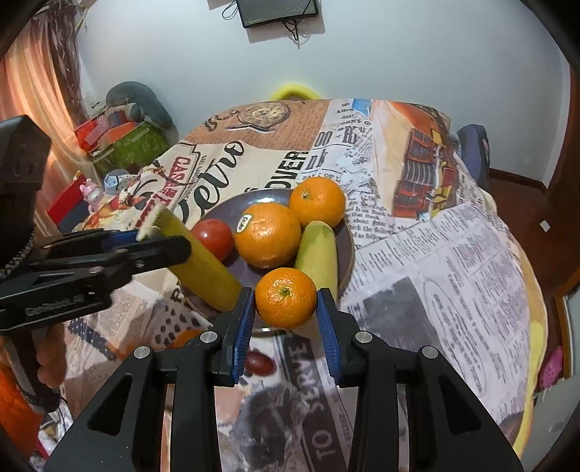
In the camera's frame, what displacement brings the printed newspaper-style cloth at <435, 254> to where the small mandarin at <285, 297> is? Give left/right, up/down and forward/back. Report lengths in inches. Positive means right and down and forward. -6.4, 0.4, -3.9
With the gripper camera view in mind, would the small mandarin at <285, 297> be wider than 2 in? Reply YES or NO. NO
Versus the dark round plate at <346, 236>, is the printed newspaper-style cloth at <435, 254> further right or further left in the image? right
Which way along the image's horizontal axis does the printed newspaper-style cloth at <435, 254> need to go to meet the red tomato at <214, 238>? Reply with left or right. left
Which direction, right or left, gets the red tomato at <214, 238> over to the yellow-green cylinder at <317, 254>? right
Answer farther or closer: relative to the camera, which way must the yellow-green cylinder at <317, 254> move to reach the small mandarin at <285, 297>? closer
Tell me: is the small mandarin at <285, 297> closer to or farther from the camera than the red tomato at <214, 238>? closer
